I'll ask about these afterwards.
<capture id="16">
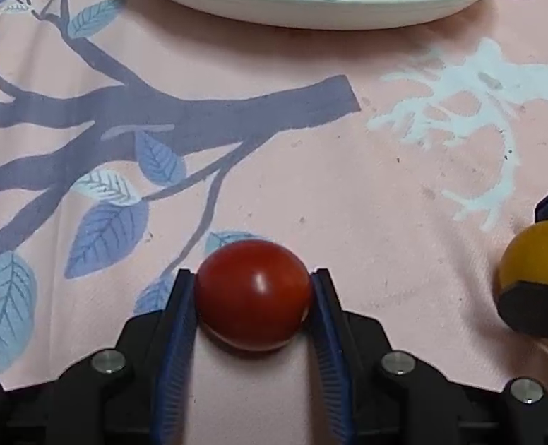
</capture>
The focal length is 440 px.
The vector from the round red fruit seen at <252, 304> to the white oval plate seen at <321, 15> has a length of 12.5 cm.
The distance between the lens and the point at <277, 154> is 16.1 cm.
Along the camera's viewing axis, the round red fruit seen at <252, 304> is 10.5 cm out.
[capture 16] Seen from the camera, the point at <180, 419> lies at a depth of 11.1 cm.
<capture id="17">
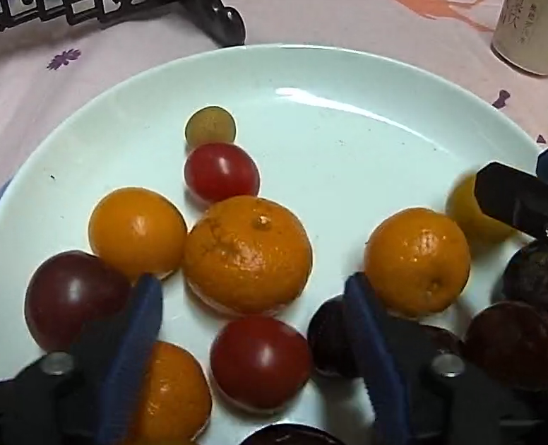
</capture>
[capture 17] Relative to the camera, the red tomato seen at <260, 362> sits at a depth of 12.4 cm.
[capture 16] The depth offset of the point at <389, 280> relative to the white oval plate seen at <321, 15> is -3.0 cm.
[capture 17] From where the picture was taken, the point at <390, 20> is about 32.9 cm away.
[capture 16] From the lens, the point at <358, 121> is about 17.0 cm away.
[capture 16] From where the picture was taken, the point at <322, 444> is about 10.9 cm away.
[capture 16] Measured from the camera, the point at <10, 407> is 6.8 cm away.
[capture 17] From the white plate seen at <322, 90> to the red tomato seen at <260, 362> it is 16.0 cm.
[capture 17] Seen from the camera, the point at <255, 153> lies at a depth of 21.3 cm.
